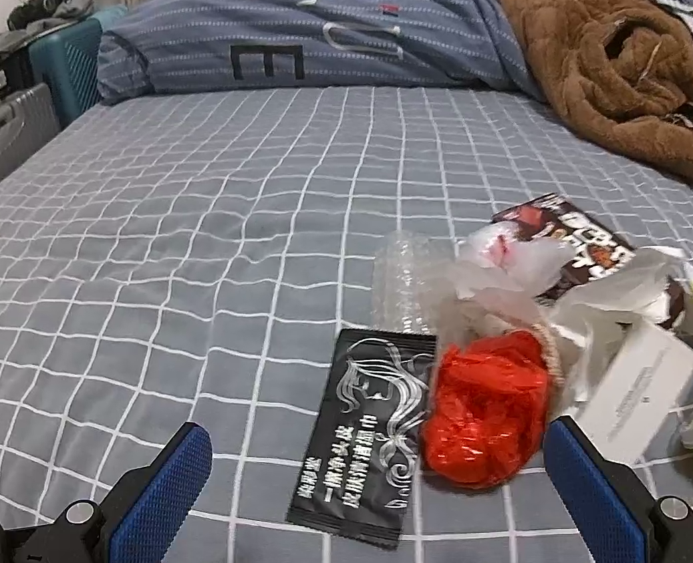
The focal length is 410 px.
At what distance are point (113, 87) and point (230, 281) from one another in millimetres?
820

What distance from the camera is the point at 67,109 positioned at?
803mm

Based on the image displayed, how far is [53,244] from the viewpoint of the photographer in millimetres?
391

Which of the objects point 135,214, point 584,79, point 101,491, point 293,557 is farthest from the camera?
point 584,79

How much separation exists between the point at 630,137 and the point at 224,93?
2.607ft

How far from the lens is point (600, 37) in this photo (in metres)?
0.586

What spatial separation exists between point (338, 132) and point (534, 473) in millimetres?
526

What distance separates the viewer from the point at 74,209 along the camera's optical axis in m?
0.450

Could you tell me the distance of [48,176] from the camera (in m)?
0.551

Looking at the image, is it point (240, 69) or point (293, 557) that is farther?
point (240, 69)

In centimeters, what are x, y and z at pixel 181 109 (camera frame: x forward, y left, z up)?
(74.1, 33.8, 35.3)

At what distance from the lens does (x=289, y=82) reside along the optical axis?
2.571ft

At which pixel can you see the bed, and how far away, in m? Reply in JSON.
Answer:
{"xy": [126, 251], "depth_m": 0.371}

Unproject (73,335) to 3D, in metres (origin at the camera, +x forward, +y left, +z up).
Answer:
(0.283, 0.227, -0.039)

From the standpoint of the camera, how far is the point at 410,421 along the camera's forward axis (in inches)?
8.24

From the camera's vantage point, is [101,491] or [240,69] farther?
[240,69]

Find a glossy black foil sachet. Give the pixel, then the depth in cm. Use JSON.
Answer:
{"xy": [363, 435], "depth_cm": 20.9}

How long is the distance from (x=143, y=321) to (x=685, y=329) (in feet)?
1.478

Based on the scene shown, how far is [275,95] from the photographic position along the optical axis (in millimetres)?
764
